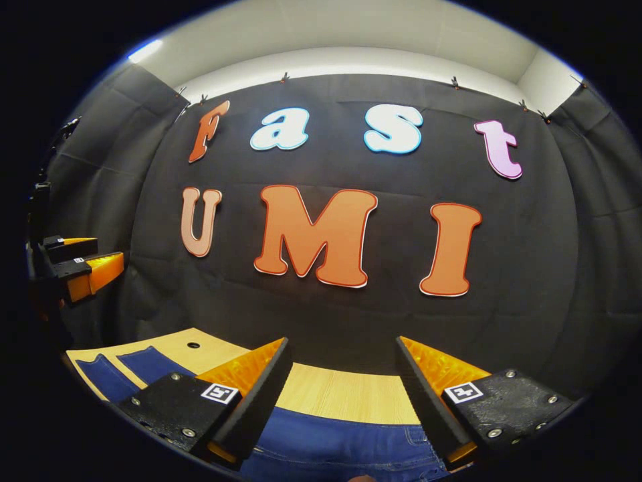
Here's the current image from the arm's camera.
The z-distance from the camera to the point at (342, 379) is 0.604 meters.
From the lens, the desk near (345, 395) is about 0.500 meters away.
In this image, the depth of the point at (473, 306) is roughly 0.522 meters.
